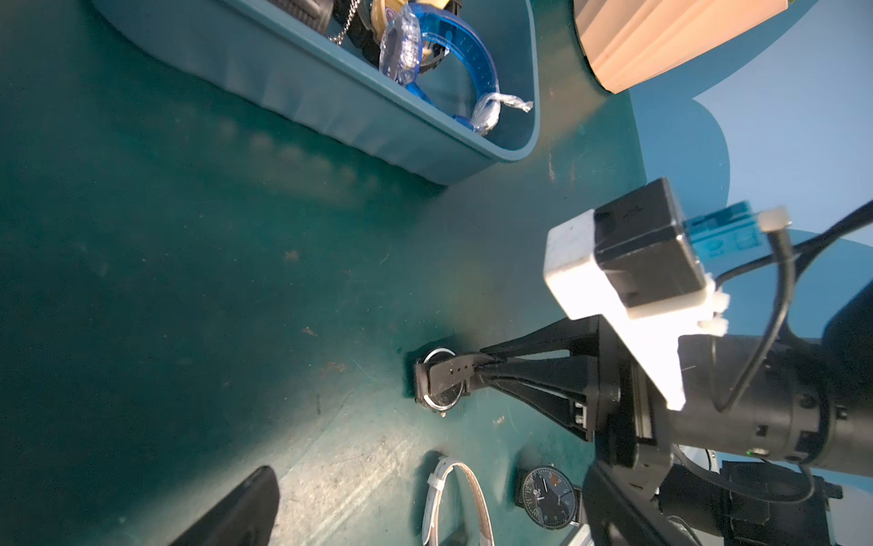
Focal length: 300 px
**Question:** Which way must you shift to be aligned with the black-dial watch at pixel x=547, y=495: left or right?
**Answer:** right

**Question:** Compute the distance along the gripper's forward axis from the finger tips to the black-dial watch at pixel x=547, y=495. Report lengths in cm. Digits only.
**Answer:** 7.7

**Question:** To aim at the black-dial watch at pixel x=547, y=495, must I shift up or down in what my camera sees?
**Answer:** down

